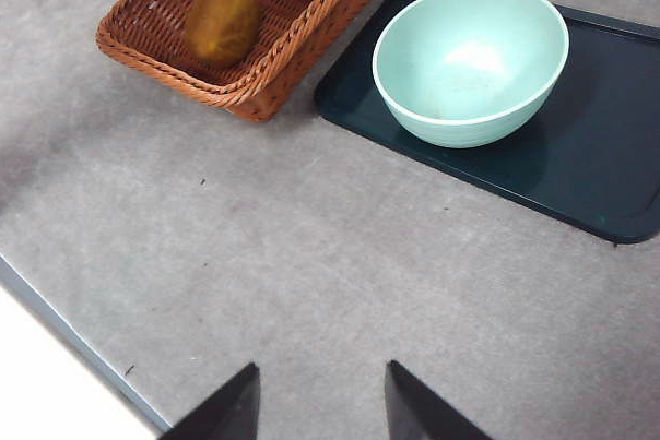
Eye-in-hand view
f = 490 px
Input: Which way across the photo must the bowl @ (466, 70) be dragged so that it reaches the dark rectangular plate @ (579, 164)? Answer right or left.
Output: Right.
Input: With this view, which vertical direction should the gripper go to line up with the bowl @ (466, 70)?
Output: Up.
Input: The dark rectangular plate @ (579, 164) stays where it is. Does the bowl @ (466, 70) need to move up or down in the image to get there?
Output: Down.
